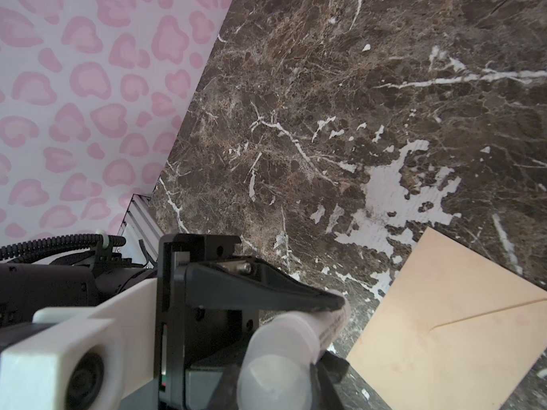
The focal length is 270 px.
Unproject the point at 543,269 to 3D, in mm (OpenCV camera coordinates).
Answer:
(216, 48, 217)

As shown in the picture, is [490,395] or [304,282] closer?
[490,395]

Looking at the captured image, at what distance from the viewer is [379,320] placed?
283 mm

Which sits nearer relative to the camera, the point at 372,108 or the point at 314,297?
the point at 314,297

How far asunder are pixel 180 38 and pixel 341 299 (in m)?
0.669

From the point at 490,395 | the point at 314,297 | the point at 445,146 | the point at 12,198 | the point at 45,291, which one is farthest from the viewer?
the point at 12,198

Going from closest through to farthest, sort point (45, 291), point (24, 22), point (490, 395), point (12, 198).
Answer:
point (45, 291)
point (490, 395)
point (24, 22)
point (12, 198)

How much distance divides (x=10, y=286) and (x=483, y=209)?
0.355m

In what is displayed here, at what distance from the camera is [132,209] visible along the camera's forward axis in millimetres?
676

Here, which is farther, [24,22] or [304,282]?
[24,22]

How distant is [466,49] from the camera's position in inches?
10.92

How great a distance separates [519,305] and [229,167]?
40.4cm

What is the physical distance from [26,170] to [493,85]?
0.755 m

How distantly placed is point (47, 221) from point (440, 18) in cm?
77.9

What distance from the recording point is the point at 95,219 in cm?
65.5

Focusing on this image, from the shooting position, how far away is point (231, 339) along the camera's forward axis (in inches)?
6.84

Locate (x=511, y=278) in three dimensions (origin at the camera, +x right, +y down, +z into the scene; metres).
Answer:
(0.198, 0.057, 0.225)

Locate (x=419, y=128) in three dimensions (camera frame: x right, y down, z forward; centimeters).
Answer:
(15.8, -7.8, 29.3)

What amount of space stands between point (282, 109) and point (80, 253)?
0.318m

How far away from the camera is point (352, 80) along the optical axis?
1.164ft

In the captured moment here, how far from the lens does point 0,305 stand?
14.3 centimetres

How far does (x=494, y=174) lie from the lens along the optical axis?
24.6cm

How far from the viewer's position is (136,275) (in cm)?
20.7
